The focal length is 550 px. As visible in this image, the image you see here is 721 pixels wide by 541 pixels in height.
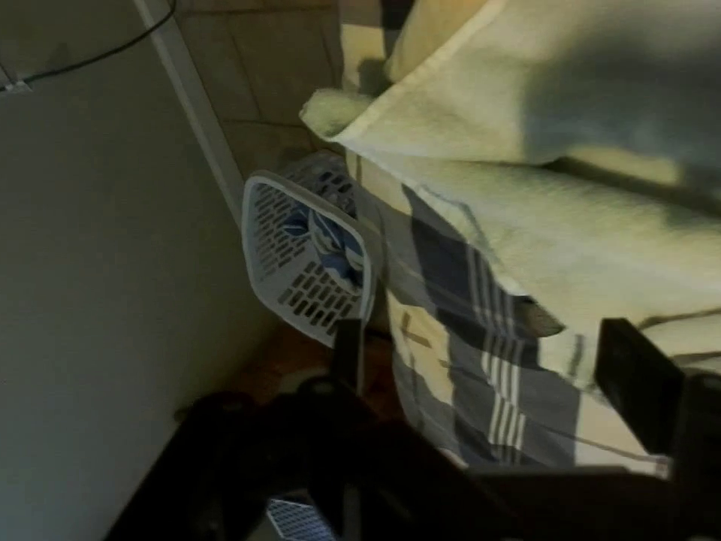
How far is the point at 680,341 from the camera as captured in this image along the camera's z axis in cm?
29.8

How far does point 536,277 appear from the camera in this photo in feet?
1.140

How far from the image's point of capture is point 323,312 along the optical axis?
1683 mm

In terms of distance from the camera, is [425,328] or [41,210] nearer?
[425,328]

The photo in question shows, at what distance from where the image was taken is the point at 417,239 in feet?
1.566

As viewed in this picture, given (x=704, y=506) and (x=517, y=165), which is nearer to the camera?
(x=704, y=506)

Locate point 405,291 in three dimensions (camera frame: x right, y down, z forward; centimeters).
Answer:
(4.8, 2.1, 56.9)

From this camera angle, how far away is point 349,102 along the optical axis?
1.131ft

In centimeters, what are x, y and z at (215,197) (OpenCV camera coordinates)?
(-47.3, -23.9, 182.3)

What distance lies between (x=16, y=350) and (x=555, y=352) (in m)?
1.381

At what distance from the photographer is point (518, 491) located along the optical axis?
0.088 meters

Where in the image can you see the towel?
(574, 248)

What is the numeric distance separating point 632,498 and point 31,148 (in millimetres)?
1547

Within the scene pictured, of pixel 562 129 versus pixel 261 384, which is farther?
pixel 261 384

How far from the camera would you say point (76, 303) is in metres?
1.493

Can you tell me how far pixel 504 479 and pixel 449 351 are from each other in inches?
19.55

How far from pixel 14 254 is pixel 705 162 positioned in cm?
148.9

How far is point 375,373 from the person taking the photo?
5.607 feet
